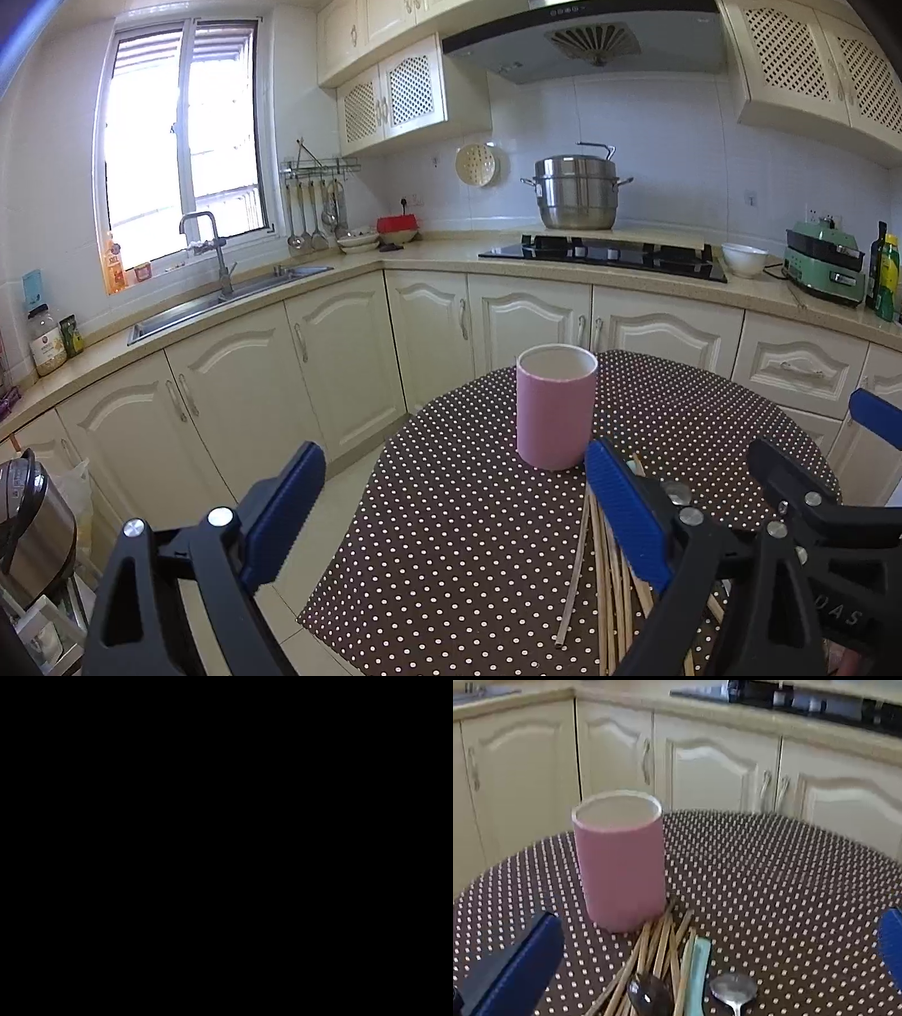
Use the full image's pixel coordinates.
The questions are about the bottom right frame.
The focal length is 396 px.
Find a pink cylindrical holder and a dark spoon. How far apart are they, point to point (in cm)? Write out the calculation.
Pink cylindrical holder: pixel (621, 858), depth ≈ 32.0 cm
Dark spoon: pixel (650, 1000), depth ≈ 25.6 cm
Gap across the image ≈ 10.1 cm
Depth gap = 32.0 − 25.6 = 6.4 cm
Straight-line distance = √(gap across the image² + depth gap²) = √(10.1² + 6.4²) = 12.0 cm
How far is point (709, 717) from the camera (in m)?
0.963
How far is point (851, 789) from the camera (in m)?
0.803
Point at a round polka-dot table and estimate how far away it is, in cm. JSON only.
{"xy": [815, 917], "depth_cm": 38.4}
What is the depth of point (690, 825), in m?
0.556
